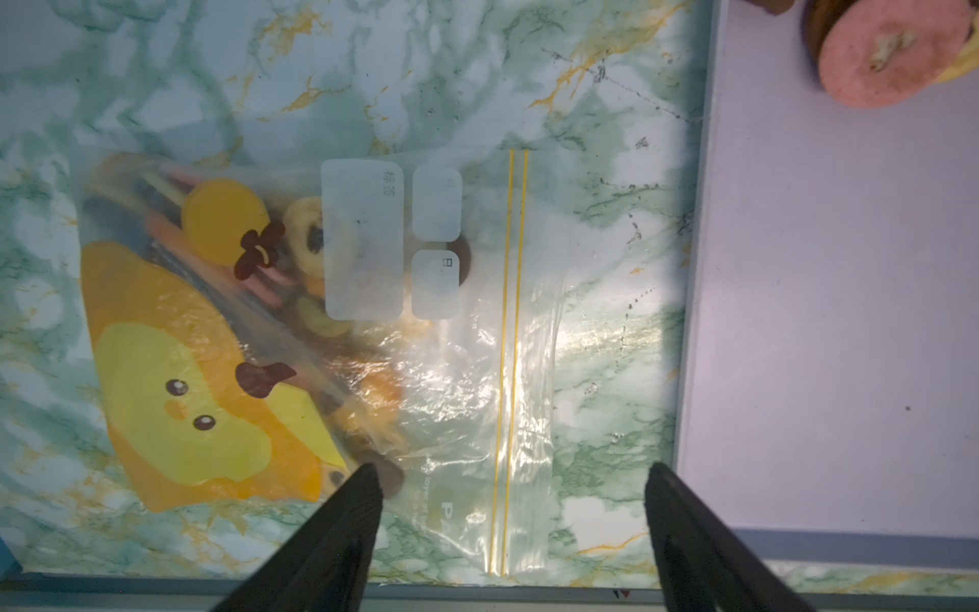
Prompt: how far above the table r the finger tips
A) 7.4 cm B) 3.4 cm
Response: A

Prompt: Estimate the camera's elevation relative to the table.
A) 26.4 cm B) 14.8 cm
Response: B

